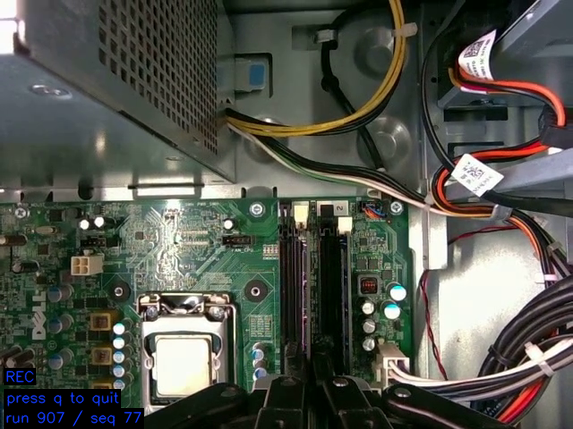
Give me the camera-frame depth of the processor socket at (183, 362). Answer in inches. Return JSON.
{"value_in": 7.2}
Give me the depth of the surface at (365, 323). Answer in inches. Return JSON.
{"value_in": 6.8}
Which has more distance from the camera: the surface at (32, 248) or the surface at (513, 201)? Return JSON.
{"value": "surface at (32, 248)"}
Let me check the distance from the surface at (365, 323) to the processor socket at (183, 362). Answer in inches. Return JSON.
{"value_in": 3.7}
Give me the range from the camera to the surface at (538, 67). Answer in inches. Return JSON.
{"value_in": 5.5}
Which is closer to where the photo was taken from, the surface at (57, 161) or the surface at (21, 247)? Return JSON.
{"value": "surface at (57, 161)"}
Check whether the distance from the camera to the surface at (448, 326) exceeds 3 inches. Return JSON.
{"value": true}
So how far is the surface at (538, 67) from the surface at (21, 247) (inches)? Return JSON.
{"value_in": 10.5}
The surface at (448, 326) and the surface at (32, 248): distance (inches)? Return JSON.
{"value_in": 9.3}
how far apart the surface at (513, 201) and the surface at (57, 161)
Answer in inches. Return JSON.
{"value_in": 6.4}
